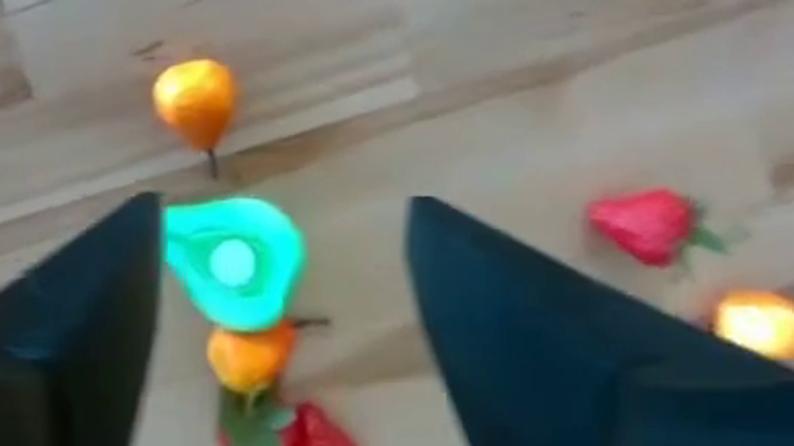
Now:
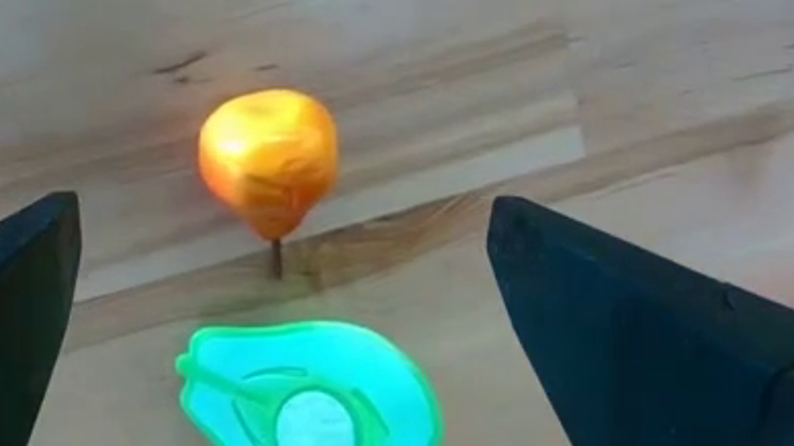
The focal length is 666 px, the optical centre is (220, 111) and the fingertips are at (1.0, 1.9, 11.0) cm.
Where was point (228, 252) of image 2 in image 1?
[186, 162]
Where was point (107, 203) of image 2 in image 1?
[110, 133]
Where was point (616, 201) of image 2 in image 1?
[448, 125]
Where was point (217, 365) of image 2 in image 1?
[176, 227]
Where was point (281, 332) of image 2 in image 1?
[213, 206]
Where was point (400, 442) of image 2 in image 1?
[280, 265]
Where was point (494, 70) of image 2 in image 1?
[350, 42]
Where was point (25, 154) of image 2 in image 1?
[60, 105]
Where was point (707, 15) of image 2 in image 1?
out of view
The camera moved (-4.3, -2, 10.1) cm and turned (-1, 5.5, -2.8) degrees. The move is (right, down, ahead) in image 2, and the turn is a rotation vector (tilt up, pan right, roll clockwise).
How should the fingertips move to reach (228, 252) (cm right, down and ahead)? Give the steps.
Match in image 1: (186, 162)
Lens distortion: small
Without the rotation = (186, 162) rotated by (1, -5.5, 2.8) degrees = (119, 147)
Shift in x = 119 - 228 = -109 px
Pixels from centre = 119 - 220 = -101 px
Depth = (focal length × move right - pixels from centre × move ahead) / shift = (666 × (-4.3) - (-101) × 10.1) / (-109) = (-2863.8 - (-1020.1)) / (-109) = -1843.7 / (-109) = 16.9 cm
Right of the camera = (x - centre x) × depth / focal length = (228 - 220) × 16.9 / 666 = 0.2 cm
Down from the camera = (y - centre y) × depth / focal length = (252 - 111) × 16.9 / 666 = 3.6 cm
Offset = (right, down, depth) - fingertips = (0.2, 3.6, 16.9) - (1.0, 1.9, 11.0) = (-0.8, 1.7, 5.9) cm
Would the fingertips close on that exact spot? no
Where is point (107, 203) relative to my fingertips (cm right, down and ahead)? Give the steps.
Match in image 1: (110, 133)
Lens distortion: small
Without the rotation = (110, 133) rotated by (1, -5.5, 2.8) degrees = (42, 115)
Shift in y = 115 - 203 = -88 px
Pixels from centre = 115 - 111 = 4 px
Depth = (focal length × move down - pixels from centre × move ahead) / shift = (666 × (-2) - 4 × 10.1) / (-88) = (-1332 - 40.4) / (-88) = -1372.4 / (-88) = 15.6 cm
Right of the camera = (x - centre x) × depth / focal length = (107 - 220) × 15.6 / 666 = -2.6 cm
Down from the camera = (y - centre y) × depth / focal length = (203 - 111) × 15.6 / 666 = 2.2 cm
Offset = (right, down, depth) - fingertips = (-2.6, 2.2, 15.6) - (1.0, 1.9, 11.0) = (-3.6, 0.3, 4.6) cm
Would the fingertips close on that exact spot? no
